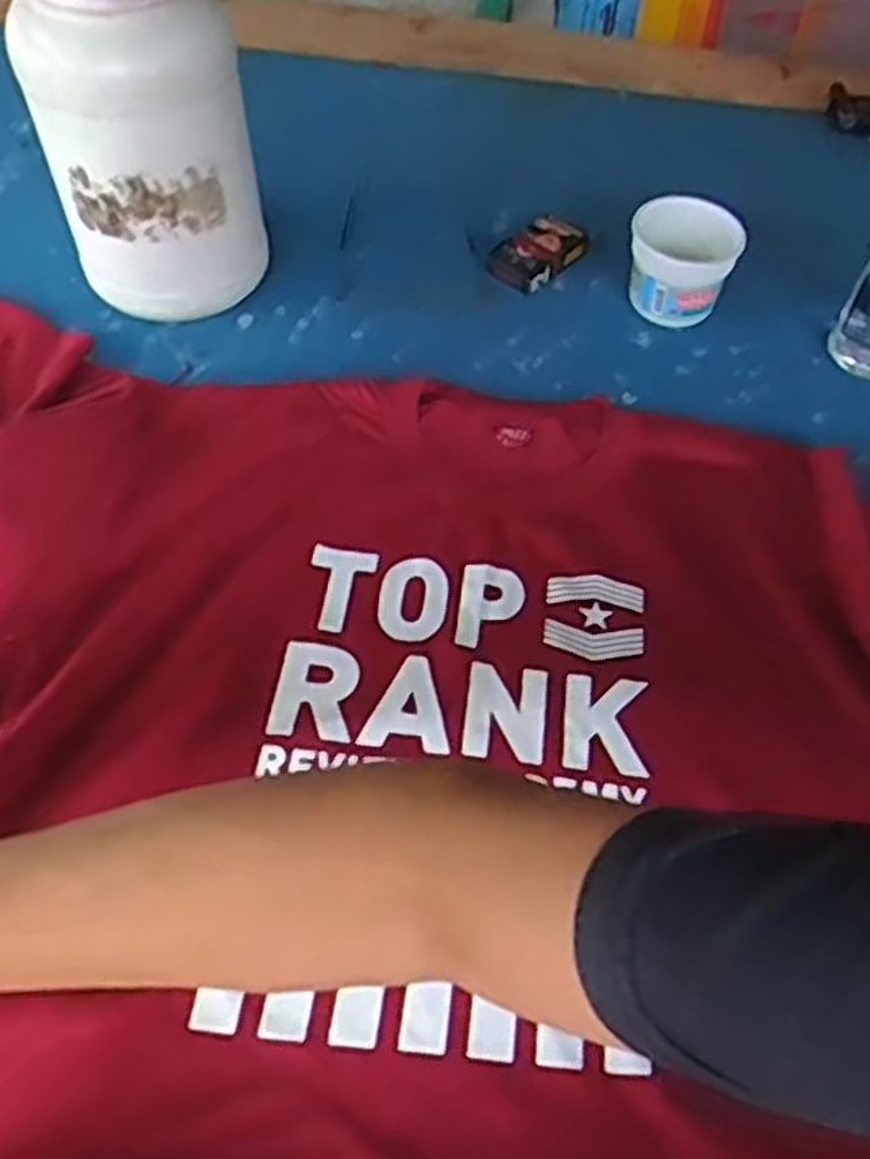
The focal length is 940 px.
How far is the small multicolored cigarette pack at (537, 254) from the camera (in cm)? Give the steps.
Endpoints: (497, 280), (580, 227)
True size ≈ 9.1 cm
Size in the image = sqrt((580 - 497)^2 + (280 - 227)^2) = 98 px
Distance from the camera = focal length * true size / size in the image = 940 * 9.1 / 98 = 87.3 cm
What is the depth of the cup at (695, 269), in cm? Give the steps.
Endpoints: (687, 195), (687, 328)
True size ≈ 11.5 cm
Size in the image = 328 - 195 = 133 px
Distance from the camera = focal length * true size / size in the image = 940 * 11.5 / 133 = 81.3 cm
